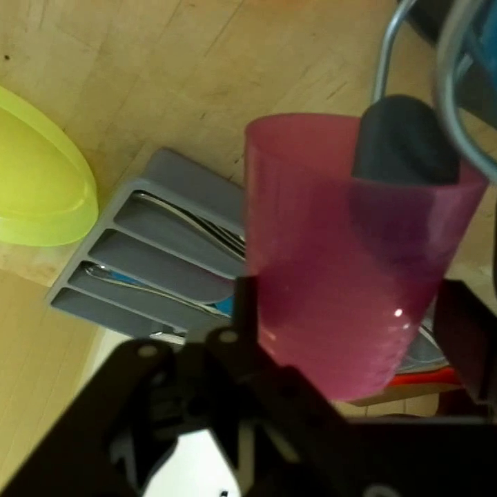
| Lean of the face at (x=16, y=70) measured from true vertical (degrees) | 90 |
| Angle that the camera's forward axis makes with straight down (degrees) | 58 |
